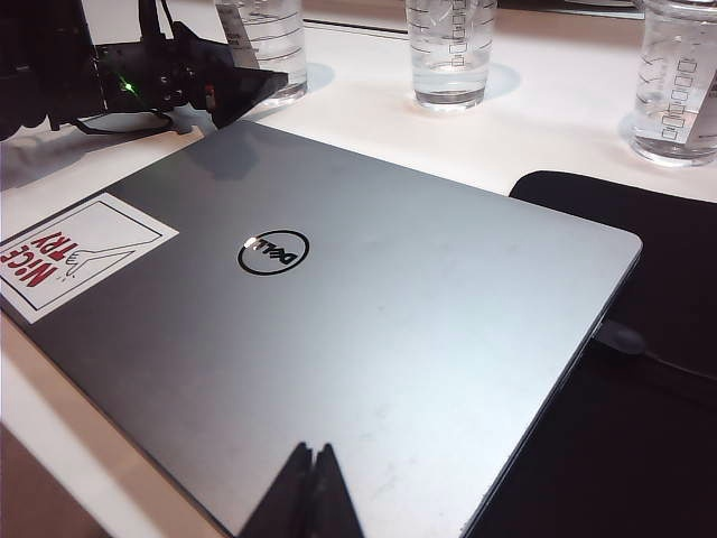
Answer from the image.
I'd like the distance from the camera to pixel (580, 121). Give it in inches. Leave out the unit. 16.5
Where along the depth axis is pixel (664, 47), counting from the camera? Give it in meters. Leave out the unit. 0.315
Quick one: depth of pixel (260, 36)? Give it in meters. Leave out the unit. 0.457
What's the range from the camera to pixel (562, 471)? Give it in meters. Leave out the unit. 0.194
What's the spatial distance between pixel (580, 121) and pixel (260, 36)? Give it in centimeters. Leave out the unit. 28.6
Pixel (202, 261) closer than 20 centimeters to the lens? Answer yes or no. No
